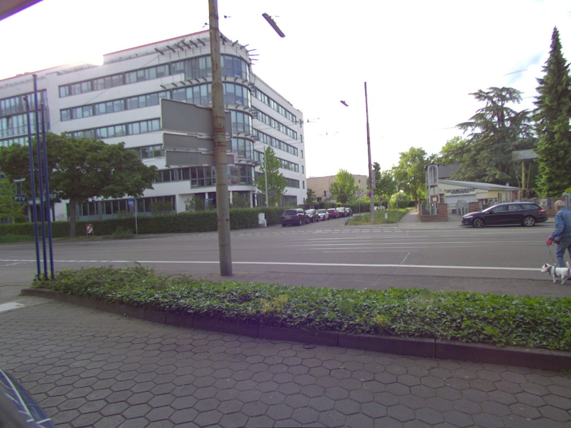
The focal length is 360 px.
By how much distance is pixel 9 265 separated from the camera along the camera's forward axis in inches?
651

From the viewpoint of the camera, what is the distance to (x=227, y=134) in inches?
388

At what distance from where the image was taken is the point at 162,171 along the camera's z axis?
143ft

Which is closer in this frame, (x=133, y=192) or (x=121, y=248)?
(x=121, y=248)

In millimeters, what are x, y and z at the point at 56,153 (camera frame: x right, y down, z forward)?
(-18857, -4828, 30020)

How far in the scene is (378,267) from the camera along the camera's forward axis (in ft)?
33.0

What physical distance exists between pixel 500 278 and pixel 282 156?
55.7 m

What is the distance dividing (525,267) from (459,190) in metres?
35.7

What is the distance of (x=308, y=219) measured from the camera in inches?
1452

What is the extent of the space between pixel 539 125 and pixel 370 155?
76.1ft

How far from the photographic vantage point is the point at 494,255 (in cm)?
1066

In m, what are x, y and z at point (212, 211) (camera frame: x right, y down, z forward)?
(-7.95, -0.30, 39.10)

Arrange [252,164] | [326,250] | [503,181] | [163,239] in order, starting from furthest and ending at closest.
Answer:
[503,181], [252,164], [163,239], [326,250]

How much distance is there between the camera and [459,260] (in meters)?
10.3

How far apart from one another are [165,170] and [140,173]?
10706 millimetres

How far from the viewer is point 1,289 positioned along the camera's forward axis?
31.7 ft

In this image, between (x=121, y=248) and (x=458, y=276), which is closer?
(x=458, y=276)

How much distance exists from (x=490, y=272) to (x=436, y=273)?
127 centimetres

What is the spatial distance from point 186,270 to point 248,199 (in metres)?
32.3

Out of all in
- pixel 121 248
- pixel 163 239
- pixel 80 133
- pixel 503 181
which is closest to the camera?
pixel 121 248

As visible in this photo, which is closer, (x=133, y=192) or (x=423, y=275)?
(x=423, y=275)

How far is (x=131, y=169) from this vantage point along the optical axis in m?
32.5

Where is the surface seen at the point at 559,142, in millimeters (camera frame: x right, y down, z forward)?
(29449, -7507, 37253)
